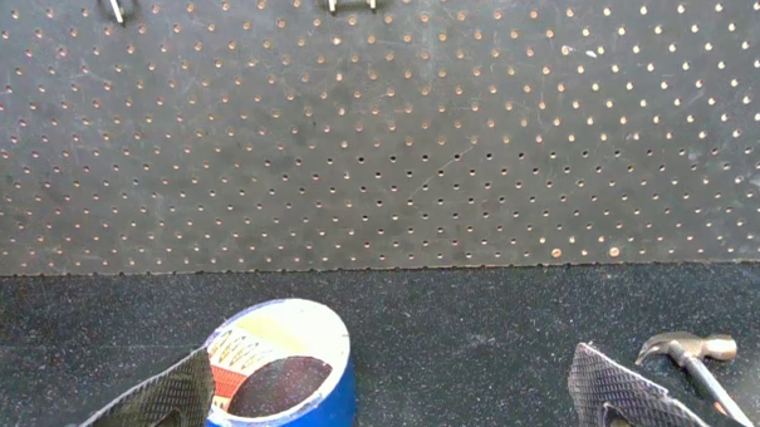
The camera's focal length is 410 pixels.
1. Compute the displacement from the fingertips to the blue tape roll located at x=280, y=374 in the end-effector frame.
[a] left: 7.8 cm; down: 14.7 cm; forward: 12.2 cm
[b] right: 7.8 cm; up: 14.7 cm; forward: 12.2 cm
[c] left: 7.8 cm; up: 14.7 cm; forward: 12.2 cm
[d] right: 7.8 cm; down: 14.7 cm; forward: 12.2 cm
[a]
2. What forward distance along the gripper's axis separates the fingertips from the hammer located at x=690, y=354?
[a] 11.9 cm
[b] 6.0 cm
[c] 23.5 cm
[a]
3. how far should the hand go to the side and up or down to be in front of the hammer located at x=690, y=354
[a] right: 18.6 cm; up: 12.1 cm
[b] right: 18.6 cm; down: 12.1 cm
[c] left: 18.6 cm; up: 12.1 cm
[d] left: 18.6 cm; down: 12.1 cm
[b]
